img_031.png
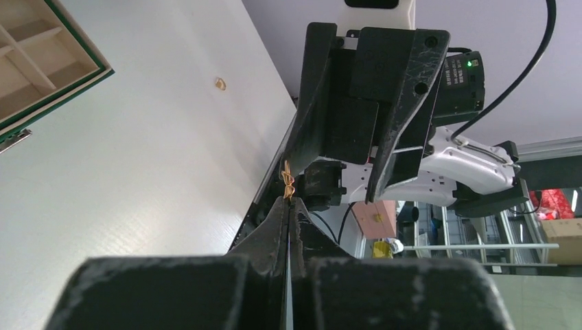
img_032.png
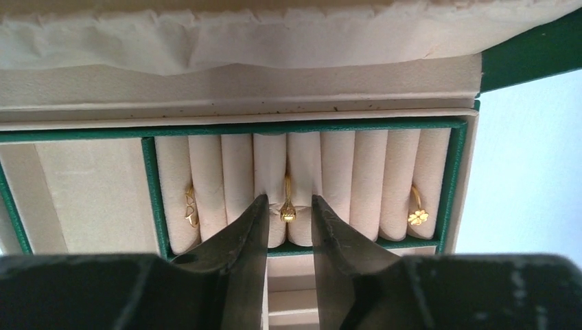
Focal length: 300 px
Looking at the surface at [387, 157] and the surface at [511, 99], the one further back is the surface at [511, 99].
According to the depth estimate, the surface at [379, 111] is 13.3 cm from the camera.
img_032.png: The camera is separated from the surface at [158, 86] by 12.2 cm.
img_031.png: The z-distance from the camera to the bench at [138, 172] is 36.1 cm.
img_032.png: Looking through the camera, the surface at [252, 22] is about 7.4 cm away.
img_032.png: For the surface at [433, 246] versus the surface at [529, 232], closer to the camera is the surface at [433, 246].
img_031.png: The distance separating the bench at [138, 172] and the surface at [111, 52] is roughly 14.8 cm.
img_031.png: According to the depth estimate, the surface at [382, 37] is 20.5 cm from the camera.
